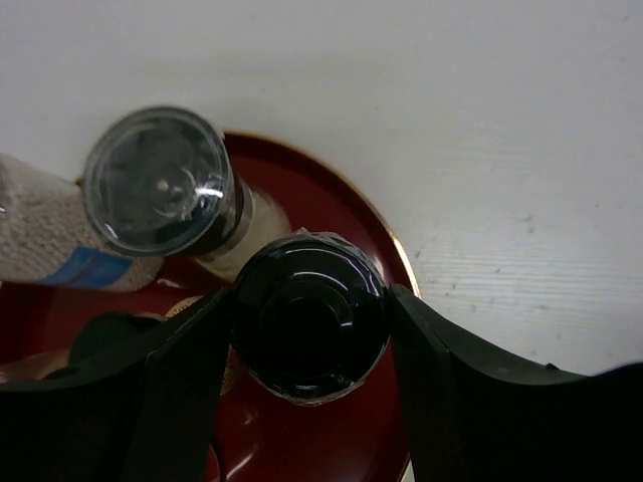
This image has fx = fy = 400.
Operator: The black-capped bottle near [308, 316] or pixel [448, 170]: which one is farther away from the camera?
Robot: Looks like pixel [448, 170].
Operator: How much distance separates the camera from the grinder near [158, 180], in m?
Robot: I'd estimate 0.151 meters.
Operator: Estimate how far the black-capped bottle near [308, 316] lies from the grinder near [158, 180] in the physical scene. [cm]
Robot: That's roughly 7.9 centimeters.
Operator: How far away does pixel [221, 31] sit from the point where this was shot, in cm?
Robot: About 32.0 centimeters from the camera.
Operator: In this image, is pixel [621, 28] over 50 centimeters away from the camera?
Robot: Nope.
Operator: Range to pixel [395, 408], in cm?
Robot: Pixel [395, 408] sits about 24.8 centimeters away.
